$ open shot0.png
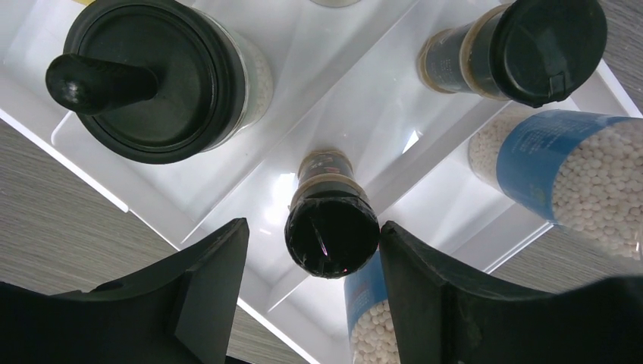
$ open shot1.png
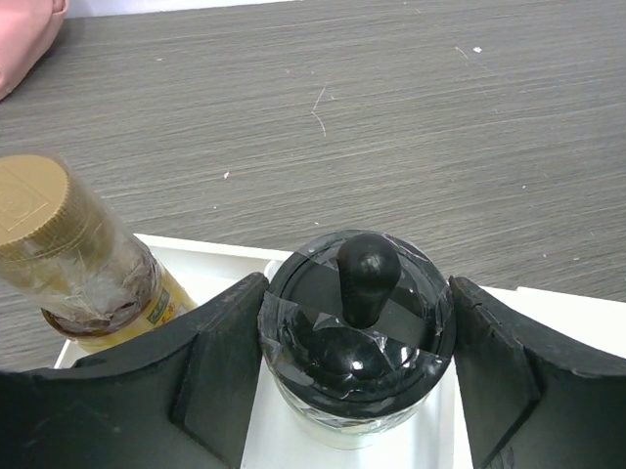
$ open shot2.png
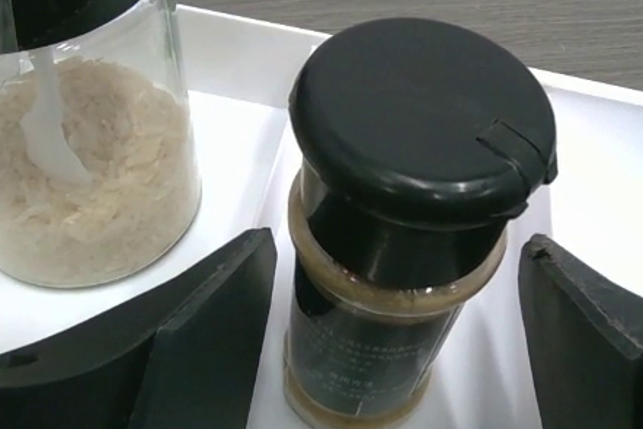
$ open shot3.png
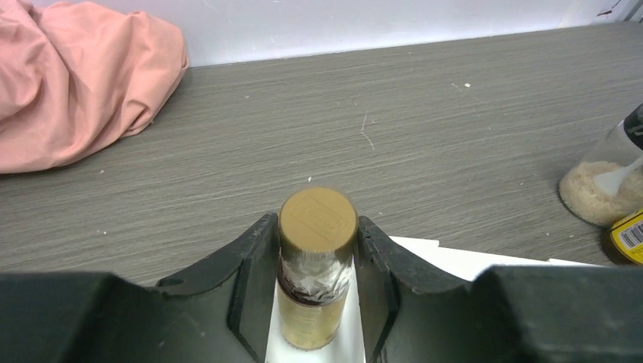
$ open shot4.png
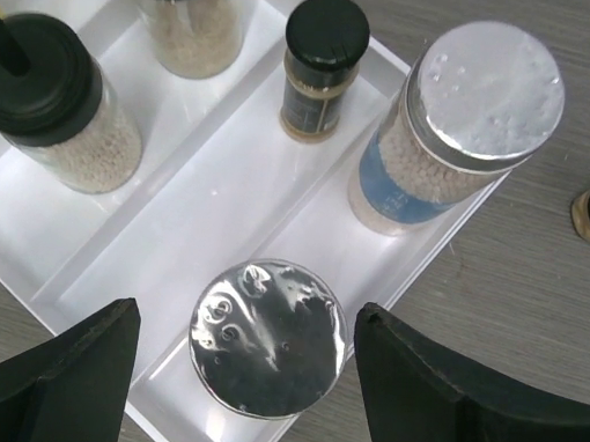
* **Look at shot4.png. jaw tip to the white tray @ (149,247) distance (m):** 0.199
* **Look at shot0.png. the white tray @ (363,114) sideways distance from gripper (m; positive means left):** -0.036
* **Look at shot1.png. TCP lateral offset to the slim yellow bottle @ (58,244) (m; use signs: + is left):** 0.072
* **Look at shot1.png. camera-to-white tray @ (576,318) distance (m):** 0.226
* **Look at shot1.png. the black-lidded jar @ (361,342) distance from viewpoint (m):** 0.124
